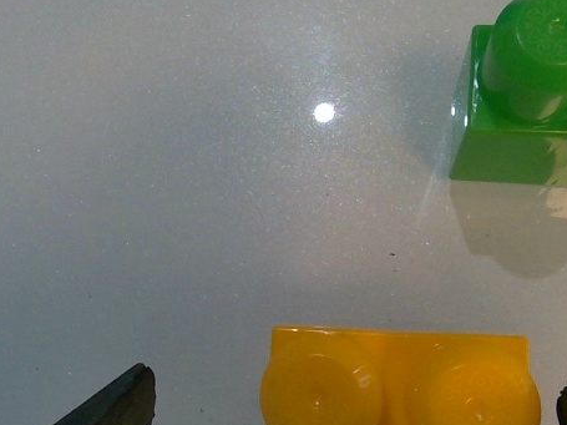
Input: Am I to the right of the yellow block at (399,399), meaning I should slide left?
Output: no
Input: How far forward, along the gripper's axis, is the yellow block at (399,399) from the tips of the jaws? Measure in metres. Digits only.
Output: 0.007
